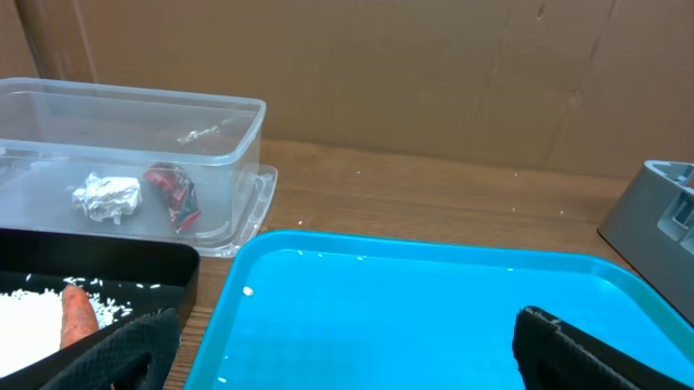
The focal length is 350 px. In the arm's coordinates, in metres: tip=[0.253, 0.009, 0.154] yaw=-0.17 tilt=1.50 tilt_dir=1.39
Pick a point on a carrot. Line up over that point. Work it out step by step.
Carrot: at (80, 325)
Where the gripper would land: below the picture
Gap right in the picture ≈ -0.166 m
Gap up in the picture ≈ 0.095 m
Picture right, in the arm's axes = (cos(yaw), sin(yaw)) = (cos(-0.17), sin(-0.17)) = (0.986, -0.169)
Picture up, in the arm's axes = (-sin(yaw), cos(yaw)) = (0.169, 0.986)
Move = gap right · picture right + gap up · picture up = -0.166 · (0.986, -0.169) + 0.095 · (0.169, 0.986) = (-0.148, 0.122) m
Goal = tip + move = (0.253, 0.009) + (-0.148, 0.122) = (0.105, 0.131) m
Distance to move = √((-0.148)² + 0.122²) = 0.192 m
Lined up to begin with (within 0.02 m)? 0.192 ≥ 0.02, so no
